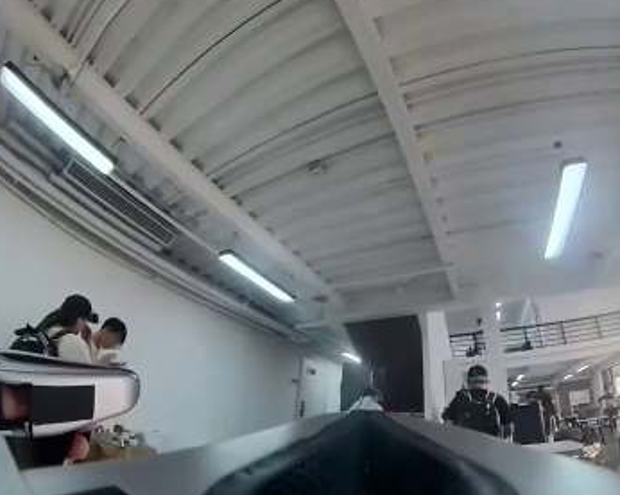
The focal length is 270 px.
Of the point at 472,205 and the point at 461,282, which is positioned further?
the point at 461,282

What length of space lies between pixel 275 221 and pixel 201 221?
0.782 m

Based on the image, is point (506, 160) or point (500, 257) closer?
point (506, 160)

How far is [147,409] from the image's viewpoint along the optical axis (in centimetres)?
266.3

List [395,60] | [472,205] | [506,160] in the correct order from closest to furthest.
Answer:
1. [395,60]
2. [506,160]
3. [472,205]

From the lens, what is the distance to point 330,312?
13.408ft

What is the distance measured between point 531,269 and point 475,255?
2.838 feet

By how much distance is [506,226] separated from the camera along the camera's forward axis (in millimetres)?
2113

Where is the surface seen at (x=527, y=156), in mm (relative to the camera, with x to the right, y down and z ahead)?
(1509, -708, 1513)

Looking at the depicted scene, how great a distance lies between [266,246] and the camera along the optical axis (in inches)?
108.88

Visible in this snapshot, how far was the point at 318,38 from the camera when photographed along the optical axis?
4.311ft

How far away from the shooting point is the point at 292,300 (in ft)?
10.902

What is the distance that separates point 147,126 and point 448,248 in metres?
2.702

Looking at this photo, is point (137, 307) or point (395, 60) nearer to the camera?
point (395, 60)

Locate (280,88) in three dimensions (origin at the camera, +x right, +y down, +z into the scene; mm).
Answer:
(-210, -971, 1600)

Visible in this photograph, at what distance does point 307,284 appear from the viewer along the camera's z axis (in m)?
3.382

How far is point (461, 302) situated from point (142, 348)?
3.930 m

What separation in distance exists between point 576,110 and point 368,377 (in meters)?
3.709

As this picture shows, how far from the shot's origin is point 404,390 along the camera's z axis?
3684mm

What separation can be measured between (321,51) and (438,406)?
12.874ft

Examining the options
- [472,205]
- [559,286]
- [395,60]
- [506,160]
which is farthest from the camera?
[559,286]

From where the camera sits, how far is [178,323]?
3.347m

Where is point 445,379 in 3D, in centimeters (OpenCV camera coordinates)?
(214.9, 215.8, 370.7)
